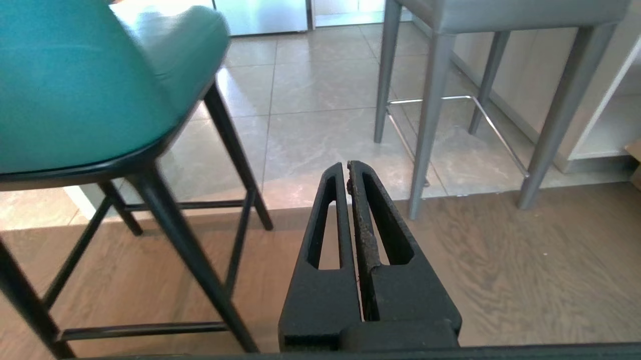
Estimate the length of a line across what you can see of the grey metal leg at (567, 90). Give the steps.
Real span ≈ 45.4 cm
Opposite edges: (520, 191), (598, 26)
Span in pixels = √((598 − 520)² + (191 − 26)²) = 183 px
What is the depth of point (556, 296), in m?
0.775
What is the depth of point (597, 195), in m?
1.010
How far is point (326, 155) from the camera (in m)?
1.222
